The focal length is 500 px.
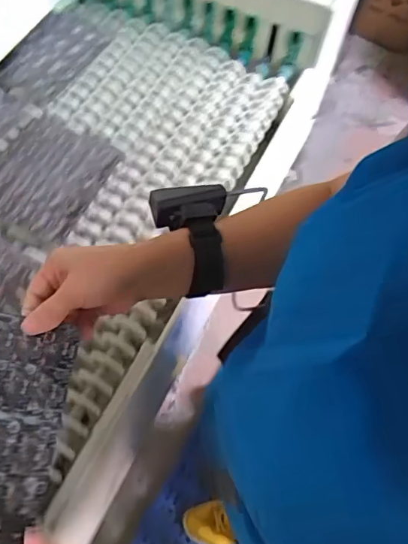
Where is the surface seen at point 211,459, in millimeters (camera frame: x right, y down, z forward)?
(18, 537, 1456)

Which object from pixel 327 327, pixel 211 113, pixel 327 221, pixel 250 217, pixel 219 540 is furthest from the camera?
pixel 219 540

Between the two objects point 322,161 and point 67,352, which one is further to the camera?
point 322,161

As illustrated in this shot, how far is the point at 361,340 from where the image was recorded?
231 millimetres

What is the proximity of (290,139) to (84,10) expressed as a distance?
0.479m

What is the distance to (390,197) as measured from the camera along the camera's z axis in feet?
0.836

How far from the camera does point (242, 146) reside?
71.5 cm

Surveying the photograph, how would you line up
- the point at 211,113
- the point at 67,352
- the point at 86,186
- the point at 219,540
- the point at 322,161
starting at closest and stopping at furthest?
the point at 67,352 < the point at 86,186 < the point at 211,113 < the point at 219,540 < the point at 322,161

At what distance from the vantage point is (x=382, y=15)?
200.8cm

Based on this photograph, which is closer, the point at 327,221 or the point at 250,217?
the point at 327,221

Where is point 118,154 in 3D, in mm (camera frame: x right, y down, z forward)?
(-118, -161, 677)

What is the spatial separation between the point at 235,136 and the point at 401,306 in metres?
0.530

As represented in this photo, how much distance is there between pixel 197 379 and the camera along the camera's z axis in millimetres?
1439

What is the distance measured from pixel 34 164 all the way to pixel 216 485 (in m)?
1.104

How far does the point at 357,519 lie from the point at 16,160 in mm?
590

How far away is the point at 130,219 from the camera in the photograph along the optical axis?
0.632 meters

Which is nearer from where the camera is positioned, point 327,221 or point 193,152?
point 327,221

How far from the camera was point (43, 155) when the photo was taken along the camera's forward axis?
0.654 meters

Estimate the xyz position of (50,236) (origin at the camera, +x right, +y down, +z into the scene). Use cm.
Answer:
(-18.9, -4.5, 60.6)

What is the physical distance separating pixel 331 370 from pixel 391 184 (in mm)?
99

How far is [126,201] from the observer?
64.6cm

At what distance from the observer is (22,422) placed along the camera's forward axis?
15.41 inches

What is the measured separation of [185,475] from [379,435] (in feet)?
4.294
